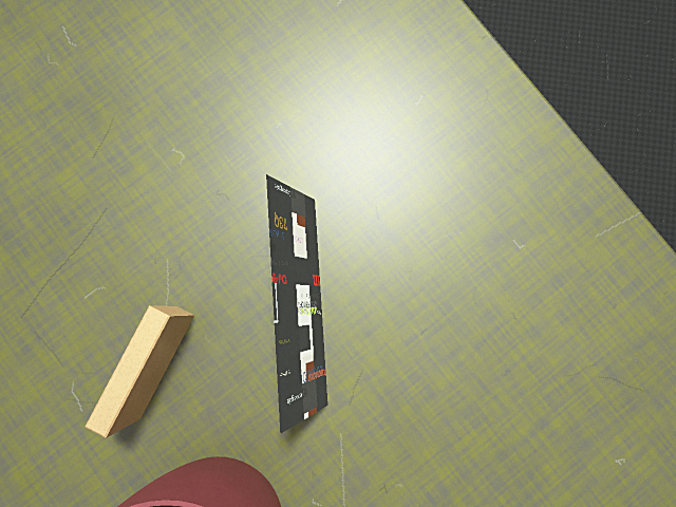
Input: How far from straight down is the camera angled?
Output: 6 deg
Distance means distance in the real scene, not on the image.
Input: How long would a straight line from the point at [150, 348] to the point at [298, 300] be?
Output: 6.8 cm
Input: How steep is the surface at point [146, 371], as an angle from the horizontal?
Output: 89 deg
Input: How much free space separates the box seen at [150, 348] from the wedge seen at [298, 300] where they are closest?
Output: 4.8 cm
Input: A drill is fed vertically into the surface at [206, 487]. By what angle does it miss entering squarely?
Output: 89 deg
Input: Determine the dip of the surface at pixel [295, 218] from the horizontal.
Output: 73 deg
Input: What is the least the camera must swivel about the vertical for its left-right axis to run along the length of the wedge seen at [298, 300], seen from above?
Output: 86 deg
